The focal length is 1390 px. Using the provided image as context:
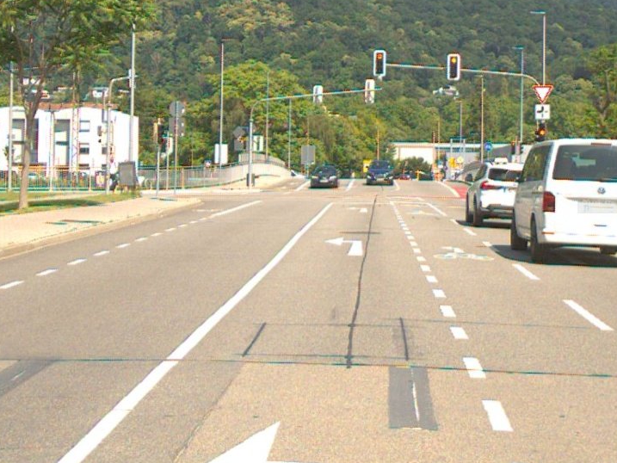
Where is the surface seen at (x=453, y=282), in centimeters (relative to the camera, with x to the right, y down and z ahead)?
(186, 62, 1794)

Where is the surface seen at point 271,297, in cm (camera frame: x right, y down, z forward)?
(-42, 70, 1557)

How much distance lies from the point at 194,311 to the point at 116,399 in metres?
5.41

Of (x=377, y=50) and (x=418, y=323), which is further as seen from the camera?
(x=377, y=50)

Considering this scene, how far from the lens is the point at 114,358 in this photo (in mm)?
10816

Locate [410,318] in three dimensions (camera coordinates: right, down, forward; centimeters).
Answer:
(100, 81, 1370)

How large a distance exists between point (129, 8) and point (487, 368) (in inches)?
1154

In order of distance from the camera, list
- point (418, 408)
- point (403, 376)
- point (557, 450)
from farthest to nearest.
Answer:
point (403, 376) → point (418, 408) → point (557, 450)

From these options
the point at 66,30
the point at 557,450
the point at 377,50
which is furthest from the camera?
the point at 377,50

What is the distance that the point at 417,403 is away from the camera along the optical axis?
8959 millimetres

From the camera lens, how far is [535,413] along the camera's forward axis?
8.79 metres

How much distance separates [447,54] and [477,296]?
43.4 m

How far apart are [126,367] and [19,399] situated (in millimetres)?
1318

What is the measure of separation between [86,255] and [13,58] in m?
18.3

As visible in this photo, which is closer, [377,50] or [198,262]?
[198,262]

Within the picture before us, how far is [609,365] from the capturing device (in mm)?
11007

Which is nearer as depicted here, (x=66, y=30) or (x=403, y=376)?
(x=403, y=376)

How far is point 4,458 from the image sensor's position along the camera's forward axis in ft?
23.7

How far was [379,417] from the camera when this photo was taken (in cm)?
848

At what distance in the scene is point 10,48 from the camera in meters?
39.5

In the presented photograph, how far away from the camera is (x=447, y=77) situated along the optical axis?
58.9m

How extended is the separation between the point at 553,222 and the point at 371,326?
385 inches

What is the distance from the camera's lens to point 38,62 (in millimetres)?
40232
